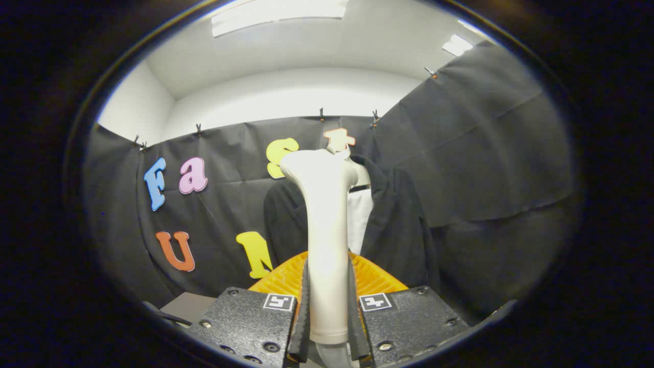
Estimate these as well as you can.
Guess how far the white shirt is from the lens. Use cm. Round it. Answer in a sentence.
It's 37 centimeters away.
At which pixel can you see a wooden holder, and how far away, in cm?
This image doesn't seem to have a wooden holder in it.
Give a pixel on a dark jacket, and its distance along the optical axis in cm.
(396, 225), 37 centimeters
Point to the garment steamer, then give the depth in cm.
(327, 240), 11 centimeters
